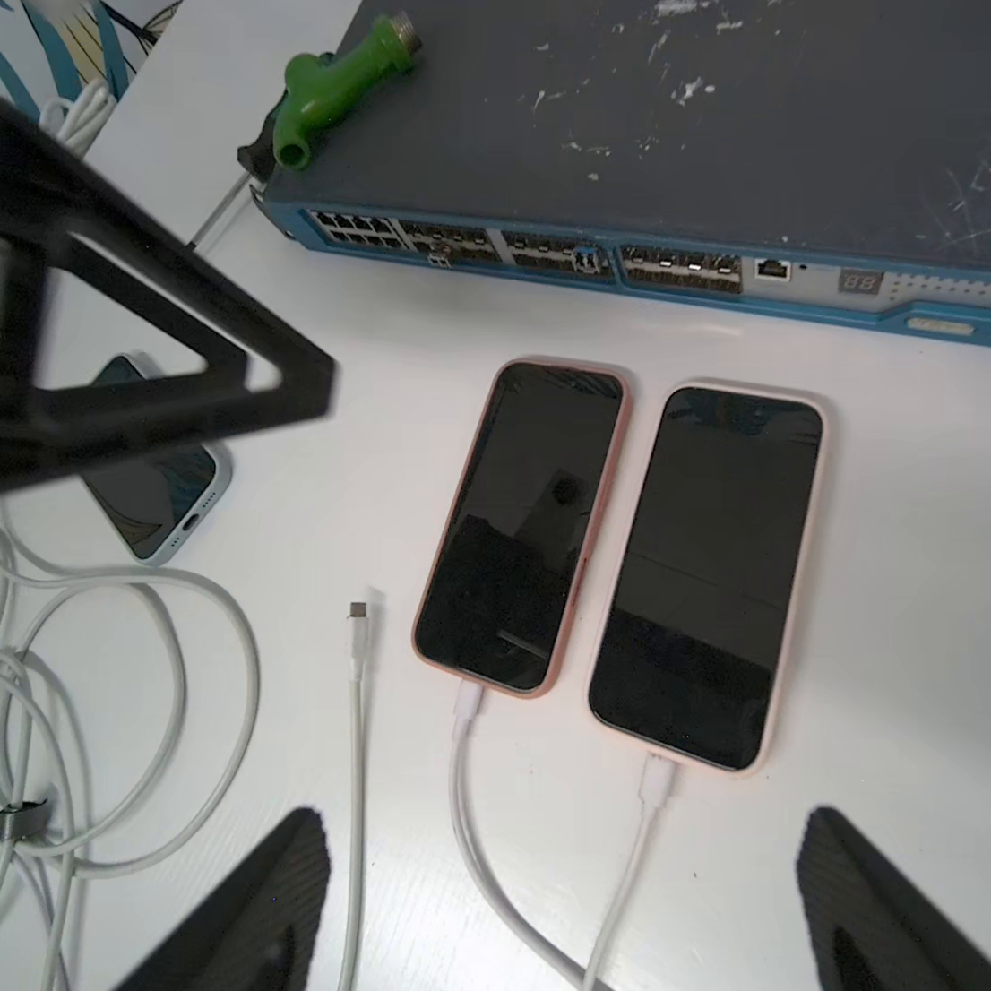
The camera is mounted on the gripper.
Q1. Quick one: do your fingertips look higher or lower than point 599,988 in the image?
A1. higher

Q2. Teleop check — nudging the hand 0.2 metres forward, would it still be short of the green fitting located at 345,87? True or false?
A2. true

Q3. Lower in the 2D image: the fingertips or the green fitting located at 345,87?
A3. the fingertips

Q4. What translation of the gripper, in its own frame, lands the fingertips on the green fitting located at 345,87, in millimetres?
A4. left 128 millimetres, up 128 millimetres and forward 349 millimetres

